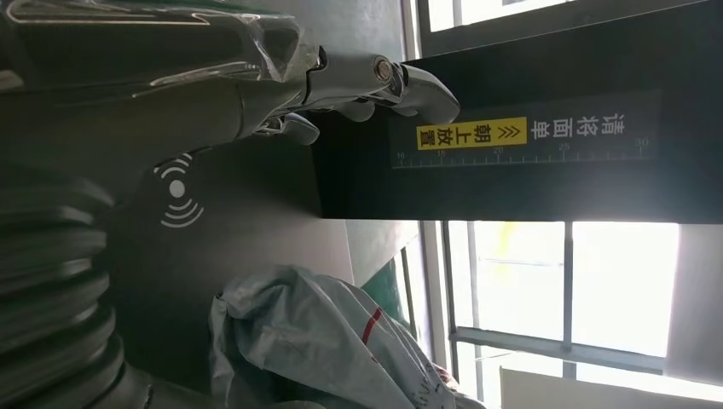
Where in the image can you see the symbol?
(176,200)

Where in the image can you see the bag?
[315, 341]

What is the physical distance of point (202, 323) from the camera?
0.275 meters
